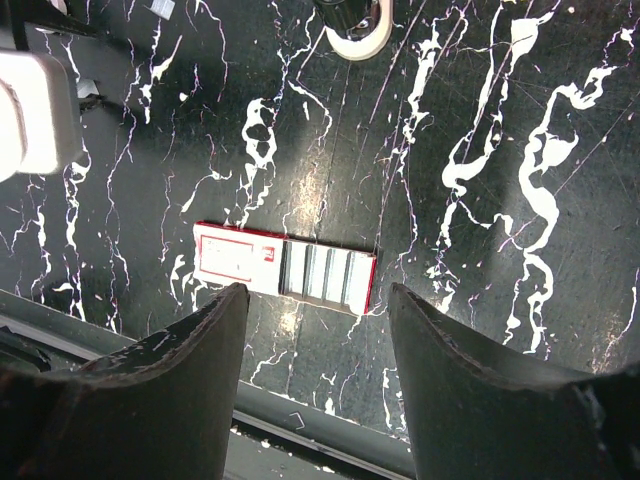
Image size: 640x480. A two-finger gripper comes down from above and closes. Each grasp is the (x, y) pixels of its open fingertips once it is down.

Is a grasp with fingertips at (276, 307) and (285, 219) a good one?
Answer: Yes

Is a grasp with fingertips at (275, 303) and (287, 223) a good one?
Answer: Yes

